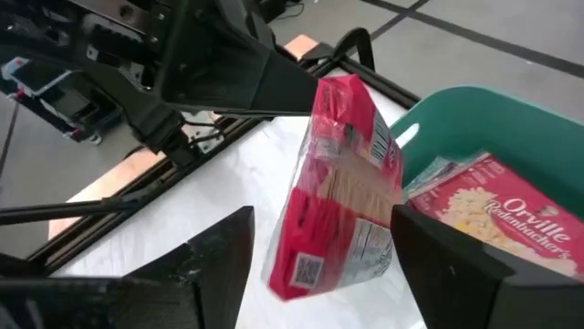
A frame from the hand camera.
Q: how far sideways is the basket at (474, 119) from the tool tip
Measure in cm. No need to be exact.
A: 20 cm right
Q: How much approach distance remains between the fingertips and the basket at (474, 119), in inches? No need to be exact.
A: 10 in
